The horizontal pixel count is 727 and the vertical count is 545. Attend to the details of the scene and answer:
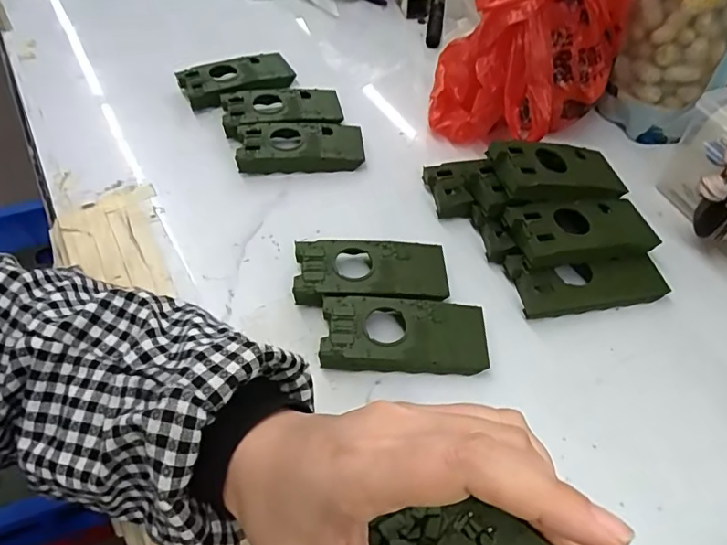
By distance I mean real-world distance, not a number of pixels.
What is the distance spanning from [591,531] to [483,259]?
261 mm

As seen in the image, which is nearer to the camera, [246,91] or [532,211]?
[532,211]

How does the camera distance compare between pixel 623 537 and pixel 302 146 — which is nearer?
pixel 623 537

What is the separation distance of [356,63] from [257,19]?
0.466 ft

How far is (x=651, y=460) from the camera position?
0.998 ft

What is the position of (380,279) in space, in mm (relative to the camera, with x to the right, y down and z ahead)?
(11, 5, 355)

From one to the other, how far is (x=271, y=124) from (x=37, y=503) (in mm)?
371

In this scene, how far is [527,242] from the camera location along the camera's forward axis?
0.350 metres

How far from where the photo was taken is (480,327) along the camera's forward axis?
343mm

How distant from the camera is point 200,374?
22.1cm

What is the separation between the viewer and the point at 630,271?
36.6 cm

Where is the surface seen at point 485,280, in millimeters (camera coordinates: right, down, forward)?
(86, 6, 374)

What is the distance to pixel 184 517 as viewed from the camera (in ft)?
0.696

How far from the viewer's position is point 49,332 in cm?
25.6

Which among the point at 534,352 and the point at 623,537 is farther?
the point at 534,352

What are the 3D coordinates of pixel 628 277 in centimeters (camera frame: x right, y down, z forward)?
(18.3, 0.3, 36.4)

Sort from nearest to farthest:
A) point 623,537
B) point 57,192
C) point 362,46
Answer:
point 623,537, point 57,192, point 362,46

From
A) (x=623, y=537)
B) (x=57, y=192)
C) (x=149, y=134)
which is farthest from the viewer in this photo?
(x=149, y=134)

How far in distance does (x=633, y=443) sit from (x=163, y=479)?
10.21 inches

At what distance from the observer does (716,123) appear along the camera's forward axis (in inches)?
14.68

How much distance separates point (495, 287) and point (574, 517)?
0.237 metres

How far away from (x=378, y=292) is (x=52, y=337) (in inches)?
7.37

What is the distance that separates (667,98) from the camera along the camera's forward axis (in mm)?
441
